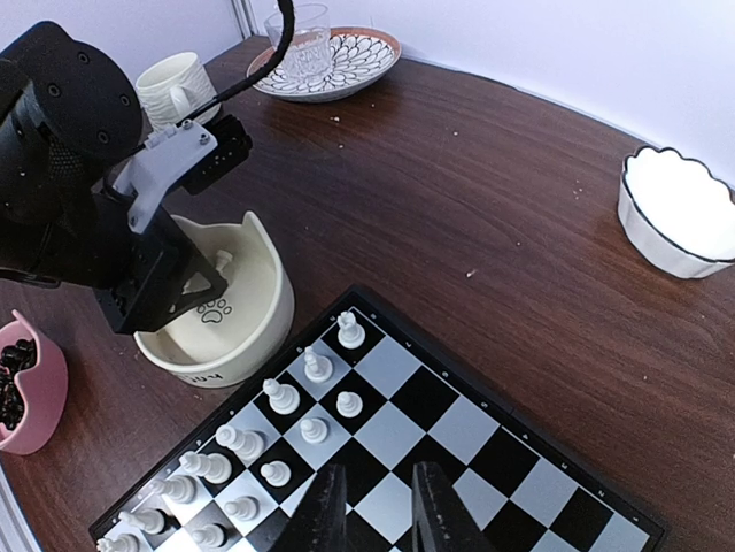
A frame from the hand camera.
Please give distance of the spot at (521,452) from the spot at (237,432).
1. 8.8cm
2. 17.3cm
2
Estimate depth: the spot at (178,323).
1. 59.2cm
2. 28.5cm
2
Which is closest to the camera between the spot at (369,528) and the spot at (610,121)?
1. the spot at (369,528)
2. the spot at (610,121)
1
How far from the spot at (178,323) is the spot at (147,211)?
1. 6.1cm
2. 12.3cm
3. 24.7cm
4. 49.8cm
2
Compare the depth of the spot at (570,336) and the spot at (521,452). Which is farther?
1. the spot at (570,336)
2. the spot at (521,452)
1
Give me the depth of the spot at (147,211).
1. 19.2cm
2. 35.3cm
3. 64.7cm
1
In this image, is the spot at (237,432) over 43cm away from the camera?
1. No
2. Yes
1
